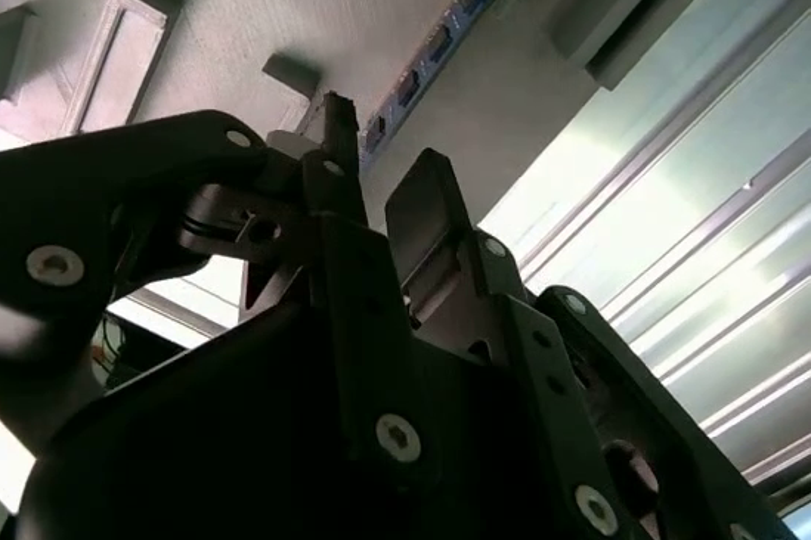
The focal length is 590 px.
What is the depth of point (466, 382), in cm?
8.8
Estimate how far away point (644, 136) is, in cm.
18.9
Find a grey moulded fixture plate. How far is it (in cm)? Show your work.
Pixel: (142, 8)
Endpoints: (89, 49), (151, 75)
Apparent size = √((151 - 89)² + (75 - 49)²) = 67 px
Physical size ≈ 1.9 cm
Distance from the camera = focal length · physical size / apparent size = 590 · 1.9 / 67 = 16.7 cm
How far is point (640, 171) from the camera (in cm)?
19.6
